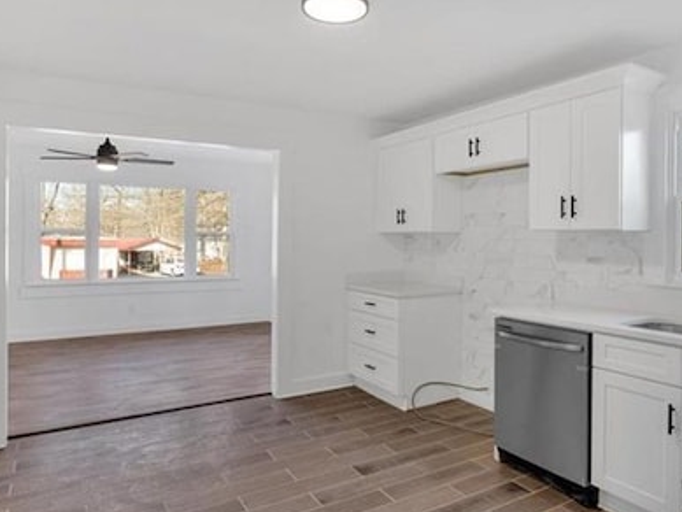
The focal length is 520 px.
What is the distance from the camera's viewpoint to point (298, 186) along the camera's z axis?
4589 millimetres

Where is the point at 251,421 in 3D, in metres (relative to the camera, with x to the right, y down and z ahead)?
(-0.66, 1.24, 3.95)

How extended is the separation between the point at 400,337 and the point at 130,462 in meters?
2.04

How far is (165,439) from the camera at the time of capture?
3.63 meters

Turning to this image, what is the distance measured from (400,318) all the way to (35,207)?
215 inches

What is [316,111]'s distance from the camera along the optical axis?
15.0ft

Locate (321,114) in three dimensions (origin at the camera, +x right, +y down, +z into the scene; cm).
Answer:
(-16, -127, 465)

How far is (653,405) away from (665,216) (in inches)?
45.4

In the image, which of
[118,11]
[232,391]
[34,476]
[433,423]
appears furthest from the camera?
[232,391]

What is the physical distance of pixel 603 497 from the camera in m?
2.64

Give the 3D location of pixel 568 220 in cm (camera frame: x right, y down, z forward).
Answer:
(139, -22, 309)

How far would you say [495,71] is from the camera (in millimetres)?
3386

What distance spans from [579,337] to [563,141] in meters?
1.20

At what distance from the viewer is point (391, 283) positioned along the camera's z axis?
4932 mm

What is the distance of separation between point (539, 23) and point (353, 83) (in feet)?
4.80

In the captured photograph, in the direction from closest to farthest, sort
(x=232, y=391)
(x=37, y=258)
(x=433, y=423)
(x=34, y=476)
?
(x=34, y=476) < (x=433, y=423) < (x=232, y=391) < (x=37, y=258)

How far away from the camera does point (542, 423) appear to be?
2.89 metres

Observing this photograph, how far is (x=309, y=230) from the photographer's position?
465 centimetres

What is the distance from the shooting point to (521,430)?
9.86ft

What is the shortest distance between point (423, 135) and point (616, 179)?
177 centimetres

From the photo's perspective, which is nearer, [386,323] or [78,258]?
[386,323]

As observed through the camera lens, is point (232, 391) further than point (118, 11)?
Yes

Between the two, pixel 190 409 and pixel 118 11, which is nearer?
pixel 118 11
